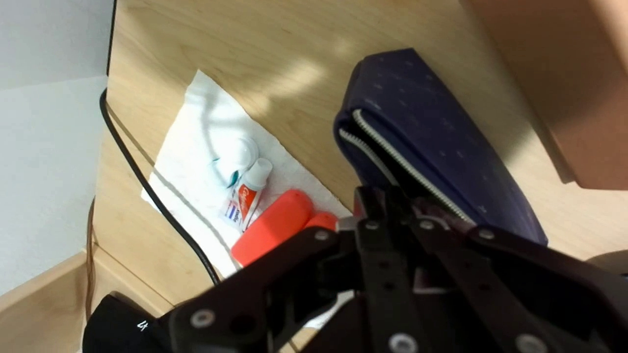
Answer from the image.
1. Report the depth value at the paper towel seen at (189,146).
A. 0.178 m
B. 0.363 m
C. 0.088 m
B. 0.363 m
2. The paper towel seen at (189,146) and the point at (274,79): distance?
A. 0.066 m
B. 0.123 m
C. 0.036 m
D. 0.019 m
B. 0.123 m
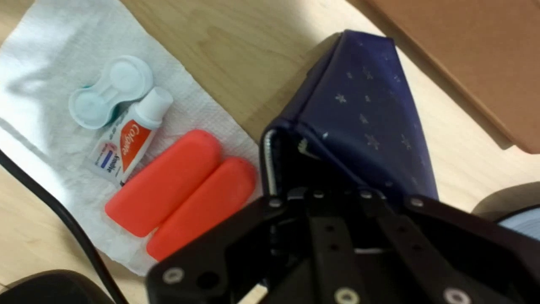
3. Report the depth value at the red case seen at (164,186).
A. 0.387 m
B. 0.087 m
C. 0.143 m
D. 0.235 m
D. 0.235 m
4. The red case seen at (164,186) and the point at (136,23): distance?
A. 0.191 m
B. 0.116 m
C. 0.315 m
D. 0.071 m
B. 0.116 m
